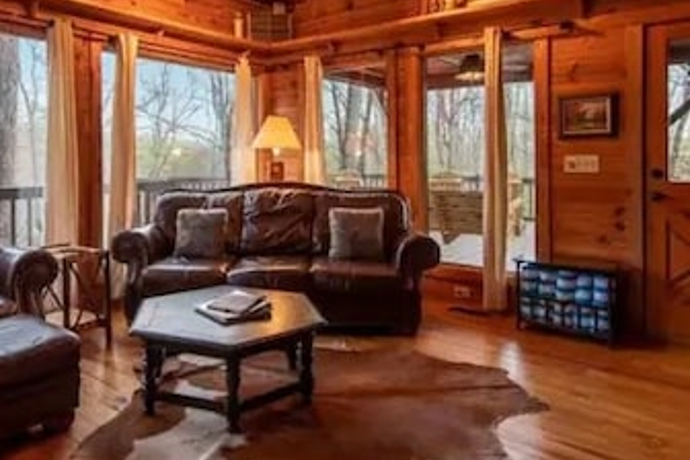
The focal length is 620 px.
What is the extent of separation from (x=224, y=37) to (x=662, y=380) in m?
4.11

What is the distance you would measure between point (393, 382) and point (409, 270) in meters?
1.06

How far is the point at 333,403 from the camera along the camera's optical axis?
3.05m

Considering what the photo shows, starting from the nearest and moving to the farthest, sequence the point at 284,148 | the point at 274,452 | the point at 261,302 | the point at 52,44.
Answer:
the point at 274,452 < the point at 261,302 < the point at 52,44 < the point at 284,148

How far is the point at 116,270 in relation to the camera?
472cm

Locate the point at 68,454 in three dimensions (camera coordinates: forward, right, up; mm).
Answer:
(2435, -1100, -886)

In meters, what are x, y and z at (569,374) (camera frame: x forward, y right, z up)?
(3.60, 1.20, -0.77)

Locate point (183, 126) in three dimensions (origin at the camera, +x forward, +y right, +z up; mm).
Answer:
(5529, -1497, 962)

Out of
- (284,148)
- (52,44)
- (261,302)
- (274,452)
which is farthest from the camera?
(284,148)

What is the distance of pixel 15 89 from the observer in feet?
14.3

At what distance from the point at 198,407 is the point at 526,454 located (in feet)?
4.47

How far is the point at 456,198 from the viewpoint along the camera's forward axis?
17.6 feet

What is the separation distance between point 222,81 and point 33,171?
80.6 inches

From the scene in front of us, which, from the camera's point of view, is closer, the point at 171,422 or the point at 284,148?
the point at 171,422

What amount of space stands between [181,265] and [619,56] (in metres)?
3.32

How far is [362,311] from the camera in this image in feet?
13.9

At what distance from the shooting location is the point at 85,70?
4.40 metres

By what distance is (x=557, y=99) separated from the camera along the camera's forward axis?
464 centimetres

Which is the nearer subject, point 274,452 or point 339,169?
point 274,452

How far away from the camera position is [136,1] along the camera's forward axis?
4695mm

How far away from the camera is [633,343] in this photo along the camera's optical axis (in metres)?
4.29

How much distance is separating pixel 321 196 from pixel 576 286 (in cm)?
191

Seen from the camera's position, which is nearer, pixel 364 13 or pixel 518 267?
pixel 518 267
